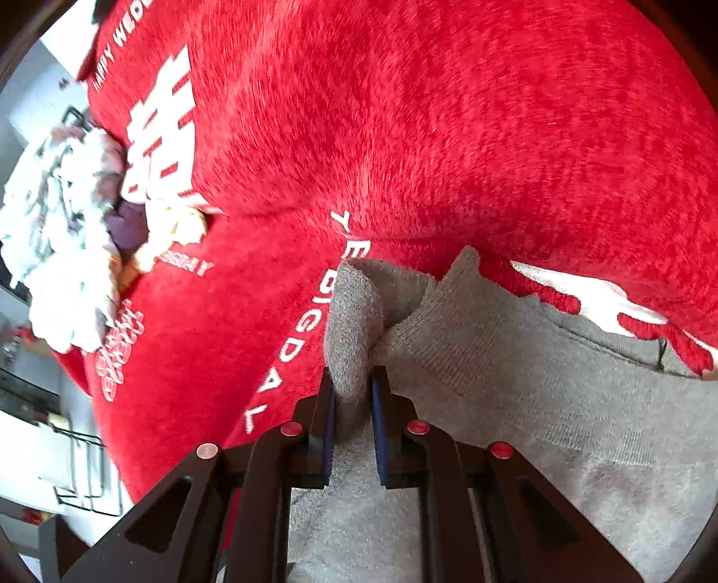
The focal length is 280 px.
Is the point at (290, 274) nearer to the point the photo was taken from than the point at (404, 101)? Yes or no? No.
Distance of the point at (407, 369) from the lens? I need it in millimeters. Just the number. 136
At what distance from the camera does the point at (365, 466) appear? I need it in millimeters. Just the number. 114
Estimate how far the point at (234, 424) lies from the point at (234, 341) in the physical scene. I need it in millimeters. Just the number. 91
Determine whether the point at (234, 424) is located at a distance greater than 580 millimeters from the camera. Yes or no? No.
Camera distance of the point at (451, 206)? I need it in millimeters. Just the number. 151
